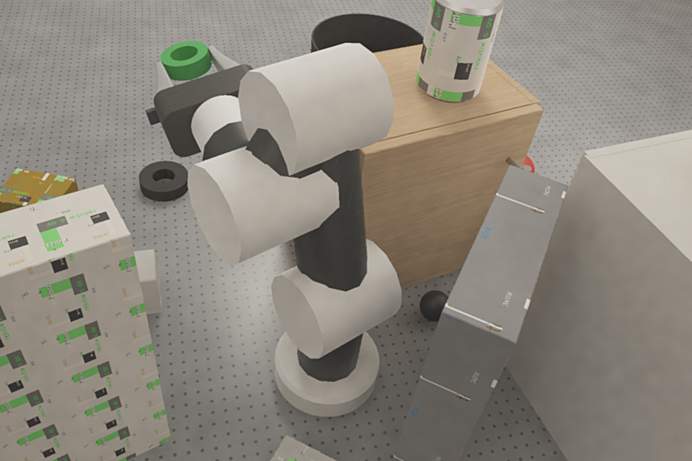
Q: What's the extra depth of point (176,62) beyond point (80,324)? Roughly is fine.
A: 23 cm
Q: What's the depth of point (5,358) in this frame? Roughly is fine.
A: 46 cm
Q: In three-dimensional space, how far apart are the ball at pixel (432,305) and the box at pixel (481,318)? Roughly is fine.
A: 32 cm
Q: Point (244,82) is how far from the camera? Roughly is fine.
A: 52 cm
